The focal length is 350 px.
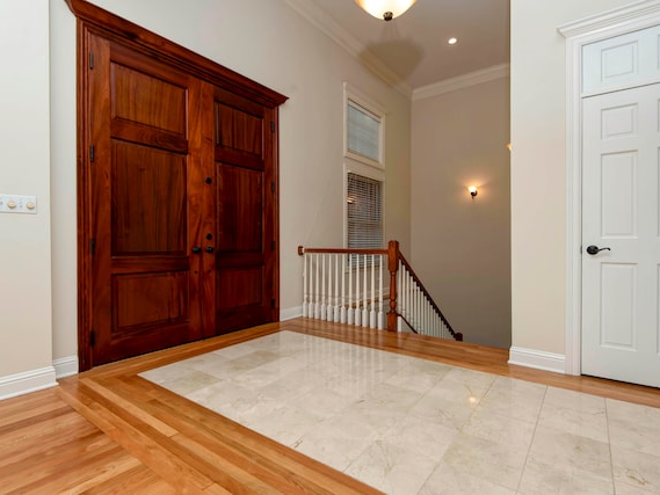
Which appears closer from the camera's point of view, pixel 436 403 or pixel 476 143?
pixel 436 403

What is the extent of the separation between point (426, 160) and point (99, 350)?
243 inches

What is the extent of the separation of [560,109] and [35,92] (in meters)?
3.76

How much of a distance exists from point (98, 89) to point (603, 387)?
4.31 meters

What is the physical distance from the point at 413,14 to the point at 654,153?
368 cm

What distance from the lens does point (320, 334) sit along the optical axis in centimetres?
369

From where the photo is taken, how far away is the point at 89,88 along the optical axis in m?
2.71

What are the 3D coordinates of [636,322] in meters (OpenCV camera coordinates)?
(2.15, 0.53, 2.36)

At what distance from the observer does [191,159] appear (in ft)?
11.0

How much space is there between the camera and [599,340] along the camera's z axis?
249 centimetres

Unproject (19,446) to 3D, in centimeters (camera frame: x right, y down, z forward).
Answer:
(-153, 98, 176)

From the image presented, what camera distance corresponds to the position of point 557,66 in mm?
2605

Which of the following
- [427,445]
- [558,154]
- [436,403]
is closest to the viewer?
[427,445]

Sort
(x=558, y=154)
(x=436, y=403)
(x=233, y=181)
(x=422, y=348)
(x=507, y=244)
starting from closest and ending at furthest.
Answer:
(x=436, y=403) → (x=558, y=154) → (x=422, y=348) → (x=233, y=181) → (x=507, y=244)

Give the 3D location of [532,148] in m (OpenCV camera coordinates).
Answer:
(1.63, -0.79, 2.72)

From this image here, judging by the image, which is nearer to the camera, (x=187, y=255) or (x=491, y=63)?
(x=187, y=255)

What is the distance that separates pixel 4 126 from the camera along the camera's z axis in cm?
229

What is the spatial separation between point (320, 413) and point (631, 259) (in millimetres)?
2379

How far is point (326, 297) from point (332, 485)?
10.6 ft

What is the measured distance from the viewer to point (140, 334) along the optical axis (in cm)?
303

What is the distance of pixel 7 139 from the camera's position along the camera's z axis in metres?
2.30

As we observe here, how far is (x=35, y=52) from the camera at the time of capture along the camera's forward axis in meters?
2.40

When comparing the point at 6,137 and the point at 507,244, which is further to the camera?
the point at 507,244
